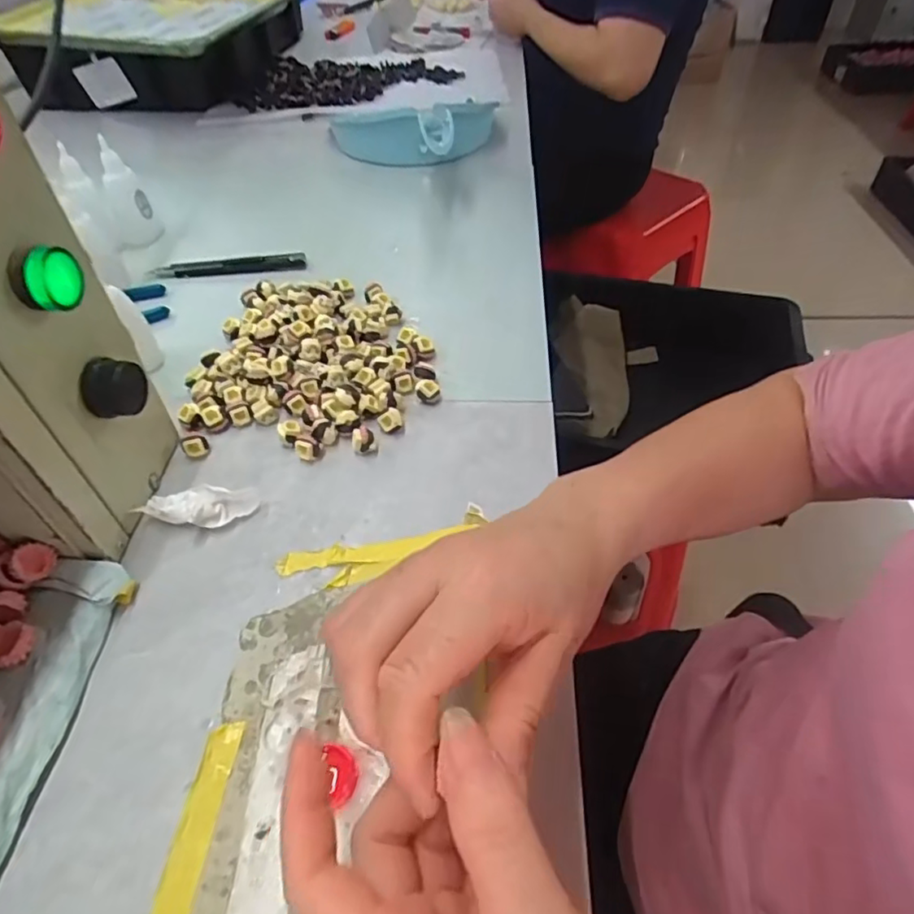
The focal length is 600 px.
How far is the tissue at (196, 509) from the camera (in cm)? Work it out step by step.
Opposite edges: (147, 501), (254, 512)
Real span ≈ 6.3 cm
Span in the image = √((254 − 147)² + (512 − 501)²) = 108 px
Distance from the camera = focal length × real span ÷ span in the image = 600 × 6.3 ÷ 108 = 35.0 cm
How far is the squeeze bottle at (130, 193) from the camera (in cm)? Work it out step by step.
Opposite edges: (99, 133), (136, 248)
Real span ≈ 11.7 cm
Span in the image = √((136 − 99)² + (248 − 133)²) = 121 px
Distance from the camera = focal length × real span ÷ span in the image = 600 × 11.7 ÷ 121 = 58.0 cm
